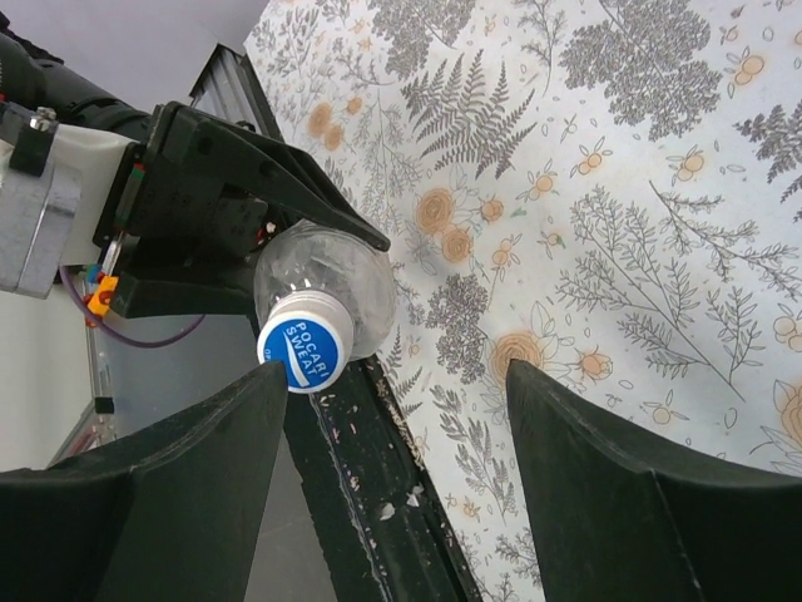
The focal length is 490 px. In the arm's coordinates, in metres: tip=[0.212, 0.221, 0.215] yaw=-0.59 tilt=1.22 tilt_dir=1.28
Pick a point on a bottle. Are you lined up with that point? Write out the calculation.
Bottle: at (323, 295)
Where the gripper would land if lowered vertically: (612, 399)
Gap right in the picture ≈ -0.033 m
Gap up in the picture ≈ 0.029 m
Picture right, in the arm's axes = (cos(yaw), sin(yaw)) = (cos(-0.59), sin(-0.59)) = (0.831, -0.556)
Picture up, in the arm's axes = (-sin(yaw), cos(yaw)) = (0.556, 0.831)
Move = gap right · picture right + gap up · picture up = -0.033 · (0.831, -0.556) + 0.029 · (0.556, 0.831) = (-0.011, 0.042) m
New position = tip + move = (0.212, 0.221) + (-0.011, 0.042) = (0.201, 0.263) m
Length of the move = √((-0.011)² + 0.042²) = 0.043 m
Lined up (within 0.02 m)? 0.043 ≥ 0.02, so no
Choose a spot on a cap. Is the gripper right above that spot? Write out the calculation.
Cap: at (307, 331)
Where the gripper would land if lowered vertically: (612, 399)
Gap right in the picture ≈ -0.026 m
Gap up in the picture ≈ 0.013 m
Picture right, in the arm's axes = (cos(yaw), sin(yaw)) = (cos(-0.59), sin(-0.59)) = (0.831, -0.556)
Picture up, in the arm's axes = (-sin(yaw), cos(yaw)) = (0.556, 0.831)
Move = gap right · picture right + gap up · picture up = -0.026 · (0.831, -0.556) + 0.013 · (0.556, 0.831) = (-0.014, 0.025) m
New position = tip + move = (0.212, 0.221) + (-0.014, 0.025) = (0.198, 0.246) m
Length of the move = √((-0.014)² + 0.025²) = 0.029 m
Lined up (within 0.02 m)? 0.029 ≥ 0.02, so no
